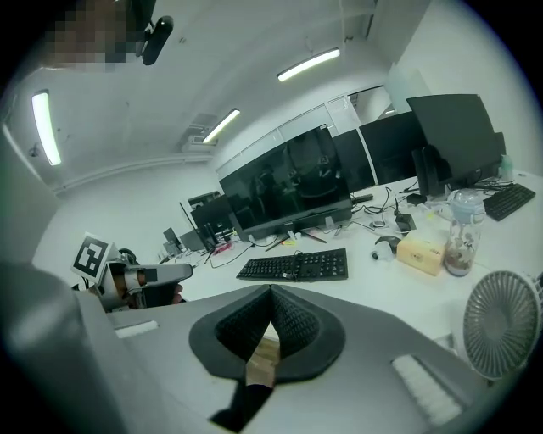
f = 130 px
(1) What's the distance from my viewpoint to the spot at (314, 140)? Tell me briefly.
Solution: I'd say 0.5 m.
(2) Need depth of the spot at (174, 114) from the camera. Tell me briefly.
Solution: Looks like 2.0 m.
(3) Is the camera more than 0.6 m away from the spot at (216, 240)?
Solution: yes
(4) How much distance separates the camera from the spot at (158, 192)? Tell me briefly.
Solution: I'd estimate 2.6 m.
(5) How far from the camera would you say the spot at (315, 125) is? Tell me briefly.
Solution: Looks like 2.4 m.
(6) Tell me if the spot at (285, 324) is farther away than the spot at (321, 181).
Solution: no
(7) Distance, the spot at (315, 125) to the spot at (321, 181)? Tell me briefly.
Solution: It's about 2.8 m.
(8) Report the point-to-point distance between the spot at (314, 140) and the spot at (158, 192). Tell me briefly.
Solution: Just about 3.7 m.
